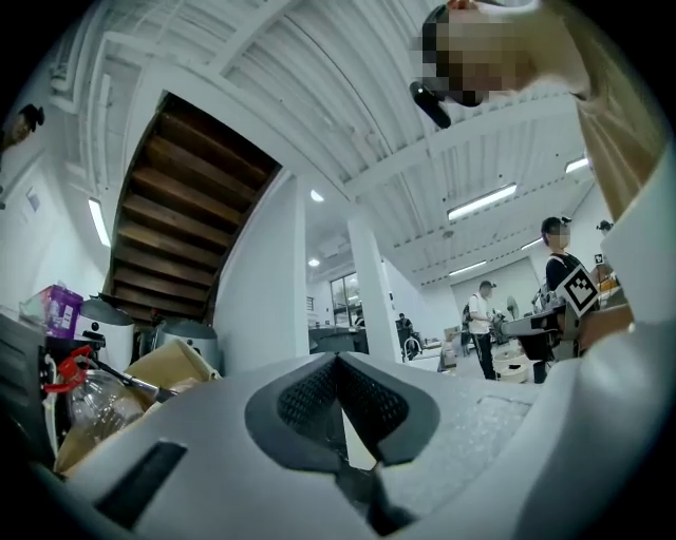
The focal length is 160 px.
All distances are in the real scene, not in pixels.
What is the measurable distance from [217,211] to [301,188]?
2.874 ft

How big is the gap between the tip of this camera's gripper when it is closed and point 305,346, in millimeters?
832

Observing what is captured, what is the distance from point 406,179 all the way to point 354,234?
1021mm

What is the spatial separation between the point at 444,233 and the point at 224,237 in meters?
3.180

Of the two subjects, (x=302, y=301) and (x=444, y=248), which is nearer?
(x=302, y=301)

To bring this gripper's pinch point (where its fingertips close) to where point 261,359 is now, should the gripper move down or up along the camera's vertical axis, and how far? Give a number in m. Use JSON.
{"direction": "down", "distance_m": 0.545}

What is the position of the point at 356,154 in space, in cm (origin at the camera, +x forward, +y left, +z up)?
(151.5, -19.6, 128.4)

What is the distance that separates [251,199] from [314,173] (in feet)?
2.261

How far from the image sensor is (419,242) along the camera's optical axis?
313.1 cm

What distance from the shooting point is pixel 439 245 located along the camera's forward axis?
3.484m

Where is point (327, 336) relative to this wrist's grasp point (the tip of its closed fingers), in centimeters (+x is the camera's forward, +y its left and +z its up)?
(97.0, 8.3, -41.2)

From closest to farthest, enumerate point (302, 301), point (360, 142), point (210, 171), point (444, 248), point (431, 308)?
point (302, 301) < point (210, 171) < point (360, 142) < point (444, 248) < point (431, 308)

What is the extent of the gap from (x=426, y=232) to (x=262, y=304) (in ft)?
10.390

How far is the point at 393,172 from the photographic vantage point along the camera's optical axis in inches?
59.40

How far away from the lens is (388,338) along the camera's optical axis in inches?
53.32

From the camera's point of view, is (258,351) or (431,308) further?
(431,308)

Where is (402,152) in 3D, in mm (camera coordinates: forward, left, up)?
(1437, -702, 1303)

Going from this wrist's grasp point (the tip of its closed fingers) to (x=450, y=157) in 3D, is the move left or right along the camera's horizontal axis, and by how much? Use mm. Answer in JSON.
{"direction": "right", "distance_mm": 1387}

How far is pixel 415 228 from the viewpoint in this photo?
111.14 inches

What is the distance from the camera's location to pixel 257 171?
4.240 feet

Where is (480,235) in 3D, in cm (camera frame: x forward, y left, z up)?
(320.6, -356.6, 90.2)

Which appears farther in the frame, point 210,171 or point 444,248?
point 444,248

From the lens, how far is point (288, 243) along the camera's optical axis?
110.3 centimetres

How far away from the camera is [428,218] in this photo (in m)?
2.571

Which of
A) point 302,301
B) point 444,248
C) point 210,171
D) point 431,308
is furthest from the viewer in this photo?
point 431,308

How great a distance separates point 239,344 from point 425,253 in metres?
4.206

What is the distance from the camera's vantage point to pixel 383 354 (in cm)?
132.9
